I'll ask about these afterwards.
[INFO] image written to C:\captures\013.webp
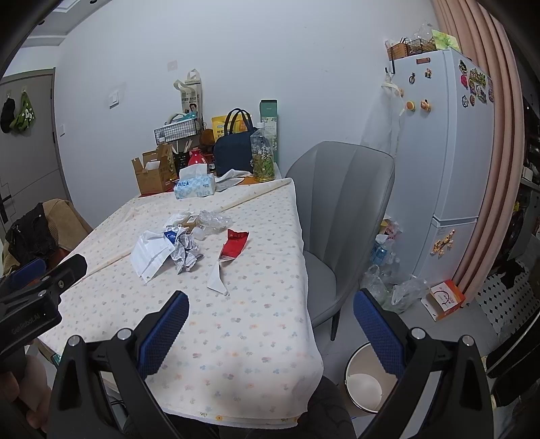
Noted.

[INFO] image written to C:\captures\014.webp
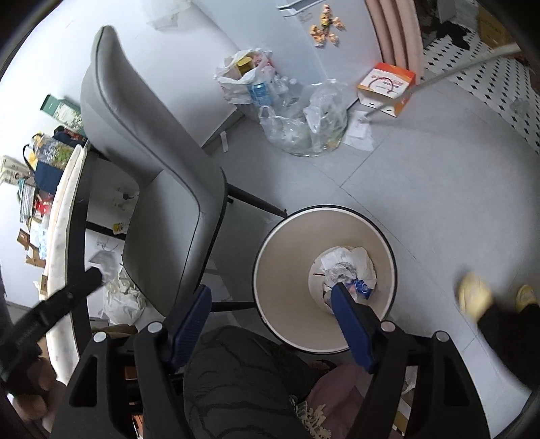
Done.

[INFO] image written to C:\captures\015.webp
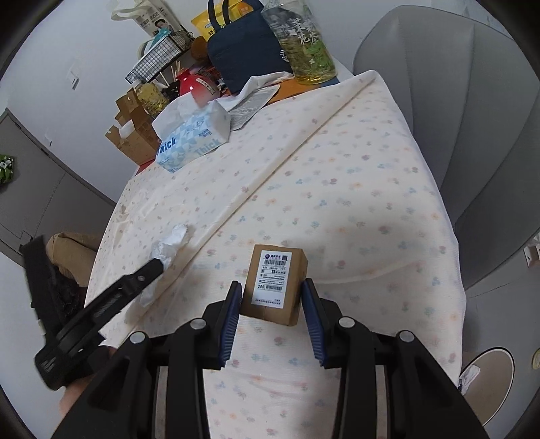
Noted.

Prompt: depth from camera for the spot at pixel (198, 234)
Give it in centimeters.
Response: about 24.0 centimeters

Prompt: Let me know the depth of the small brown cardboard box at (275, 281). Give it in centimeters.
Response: about 11.2 centimeters

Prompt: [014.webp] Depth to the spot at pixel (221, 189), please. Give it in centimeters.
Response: about 49.7 centimeters

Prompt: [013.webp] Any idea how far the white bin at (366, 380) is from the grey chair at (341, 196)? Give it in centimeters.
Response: about 69.9 centimeters

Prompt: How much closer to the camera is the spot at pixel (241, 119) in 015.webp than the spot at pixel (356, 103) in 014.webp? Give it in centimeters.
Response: 44.9 centimeters

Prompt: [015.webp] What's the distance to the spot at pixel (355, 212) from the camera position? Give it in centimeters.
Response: about 17.4 centimeters

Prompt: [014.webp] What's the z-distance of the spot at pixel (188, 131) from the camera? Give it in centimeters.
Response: about 105.1 centimeters

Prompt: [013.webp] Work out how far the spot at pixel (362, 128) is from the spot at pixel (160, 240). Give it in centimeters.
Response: about 121.4 centimeters

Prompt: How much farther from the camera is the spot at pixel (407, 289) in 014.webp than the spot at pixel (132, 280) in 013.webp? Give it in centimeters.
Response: 21.3 centimeters

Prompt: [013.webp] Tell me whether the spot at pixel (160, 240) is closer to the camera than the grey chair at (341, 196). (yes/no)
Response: yes

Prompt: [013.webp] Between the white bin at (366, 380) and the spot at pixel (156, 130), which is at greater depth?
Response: the spot at pixel (156, 130)

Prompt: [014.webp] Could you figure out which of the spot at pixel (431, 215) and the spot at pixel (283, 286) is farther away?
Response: the spot at pixel (431, 215)

